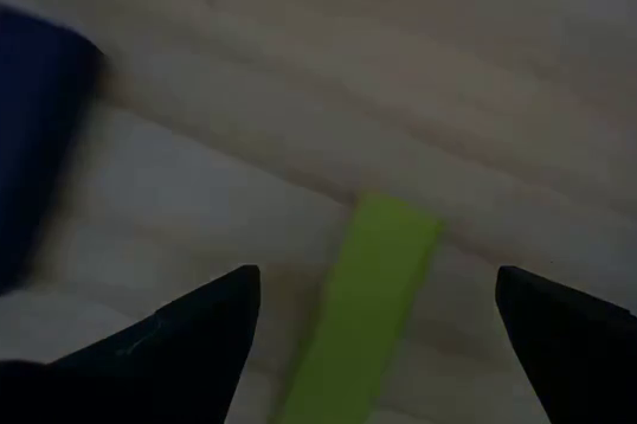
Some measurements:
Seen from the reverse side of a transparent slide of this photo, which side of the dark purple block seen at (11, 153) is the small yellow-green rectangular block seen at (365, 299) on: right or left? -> left
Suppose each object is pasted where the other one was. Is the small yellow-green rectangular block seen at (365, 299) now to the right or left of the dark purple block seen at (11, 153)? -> left
